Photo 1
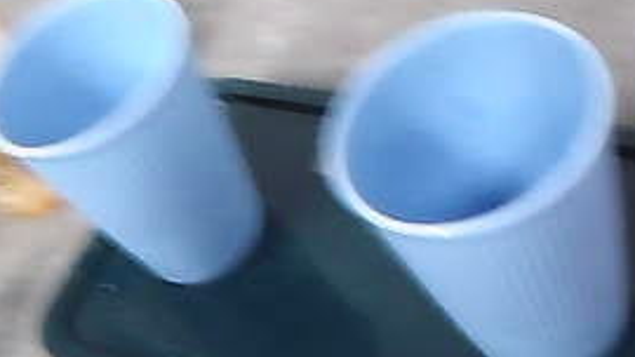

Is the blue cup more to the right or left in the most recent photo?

Right.

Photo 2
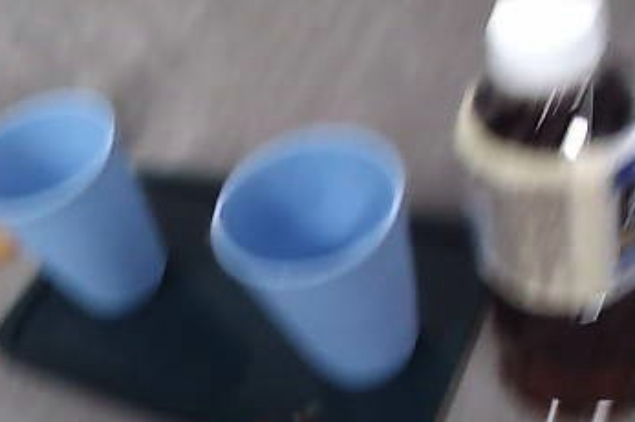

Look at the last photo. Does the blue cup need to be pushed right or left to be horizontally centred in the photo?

Right.

